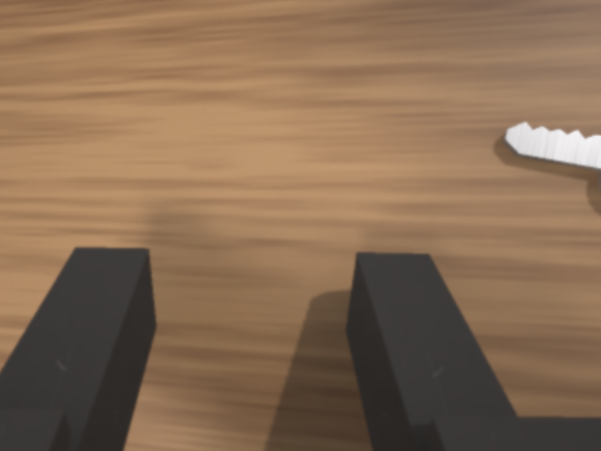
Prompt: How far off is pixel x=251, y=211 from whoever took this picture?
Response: 11.2 cm

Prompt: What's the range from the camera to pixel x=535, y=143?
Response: 10.3 cm

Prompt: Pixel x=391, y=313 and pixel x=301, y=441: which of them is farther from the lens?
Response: pixel x=301, y=441

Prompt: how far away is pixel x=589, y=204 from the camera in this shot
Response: 10.3 cm

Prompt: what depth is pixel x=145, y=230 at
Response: 11.5 cm

